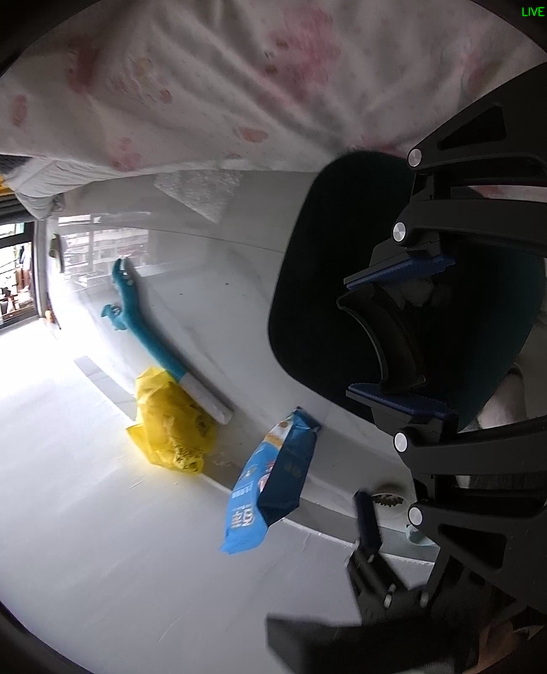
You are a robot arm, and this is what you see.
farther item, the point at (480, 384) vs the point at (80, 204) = the point at (80, 204)
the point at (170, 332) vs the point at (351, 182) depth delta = 54.0cm
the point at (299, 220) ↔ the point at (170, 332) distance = 63.7cm
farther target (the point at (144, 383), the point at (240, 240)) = the point at (144, 383)
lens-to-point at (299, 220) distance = 19.8cm
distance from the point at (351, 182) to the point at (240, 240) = 39.3cm
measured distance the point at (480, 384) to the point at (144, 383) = 79.3cm
